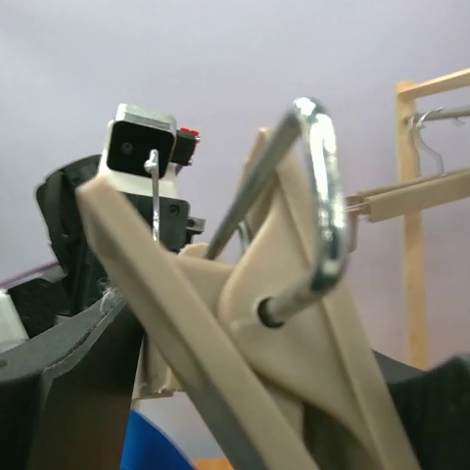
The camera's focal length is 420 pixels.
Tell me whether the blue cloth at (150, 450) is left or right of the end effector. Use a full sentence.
The side of the gripper that the blue cloth is on is the left.
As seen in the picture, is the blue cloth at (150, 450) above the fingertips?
No.
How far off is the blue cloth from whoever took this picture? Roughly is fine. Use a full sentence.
Looking through the camera, the blue cloth is about 258 millimeters away.
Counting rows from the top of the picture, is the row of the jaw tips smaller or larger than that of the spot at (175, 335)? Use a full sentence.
The row number is smaller for the jaw tips.
